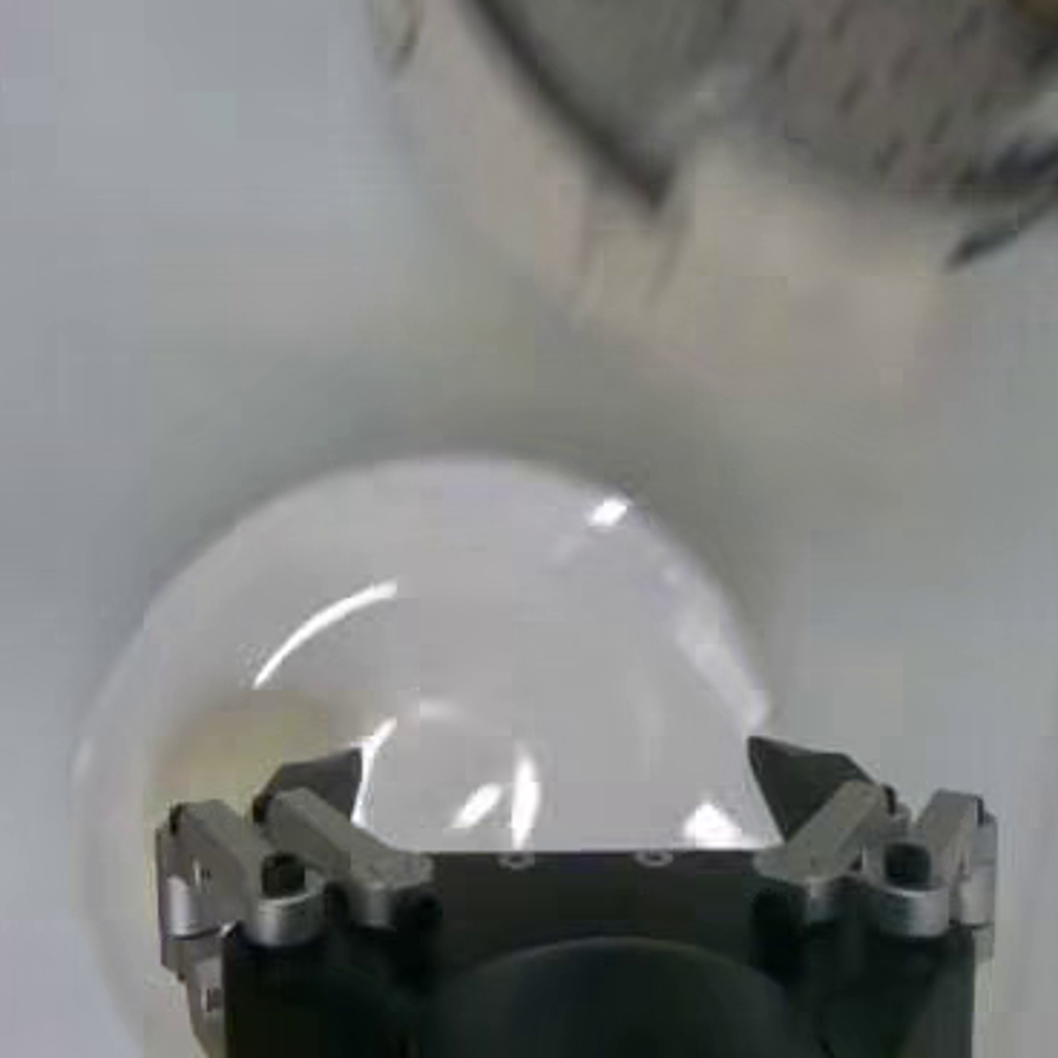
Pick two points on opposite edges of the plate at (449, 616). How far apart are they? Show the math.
Actual span ~ 29.5 cm
Edge pixels: (75, 834), (722, 595)
Span in pixels = sqrt((722 - 75)**2 + (834 - 595)**2) = 690 px
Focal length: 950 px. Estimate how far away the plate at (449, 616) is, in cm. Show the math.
Depth = focal length * actual span / span in pixels = 950 * 29.5 / 690 = 40.6 cm
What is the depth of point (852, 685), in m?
0.49
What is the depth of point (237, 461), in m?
0.40
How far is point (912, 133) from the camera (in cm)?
31.9
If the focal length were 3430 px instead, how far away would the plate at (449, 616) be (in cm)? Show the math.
Depth = focal length * actual span / span in pixels = 3430 * 29.5 / 690 = 146.6 cm
